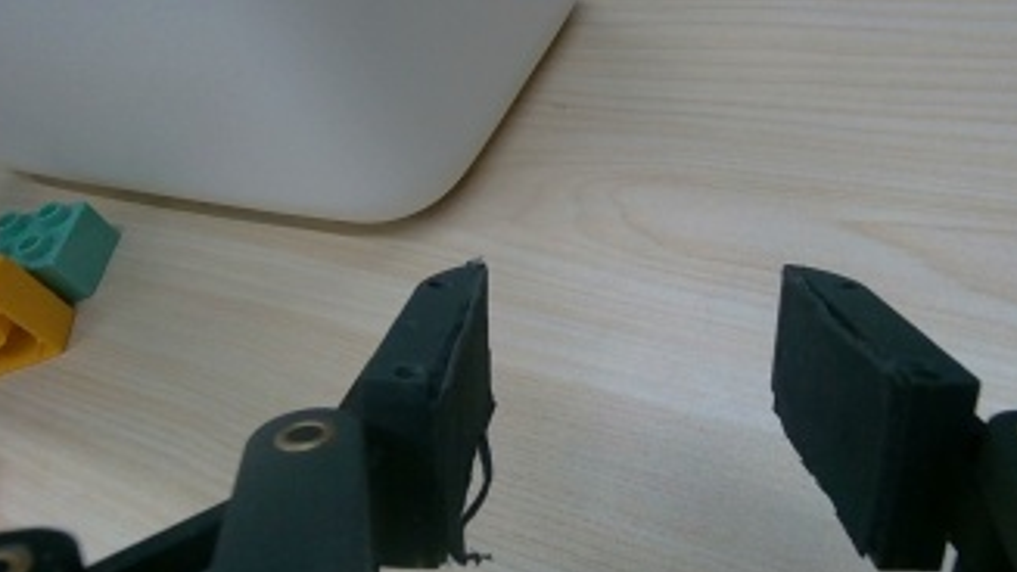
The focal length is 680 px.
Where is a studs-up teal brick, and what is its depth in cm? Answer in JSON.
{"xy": [60, 240], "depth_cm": 22.8}
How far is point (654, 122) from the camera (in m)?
0.236
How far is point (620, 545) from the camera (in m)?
0.146
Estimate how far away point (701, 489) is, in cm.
15.1
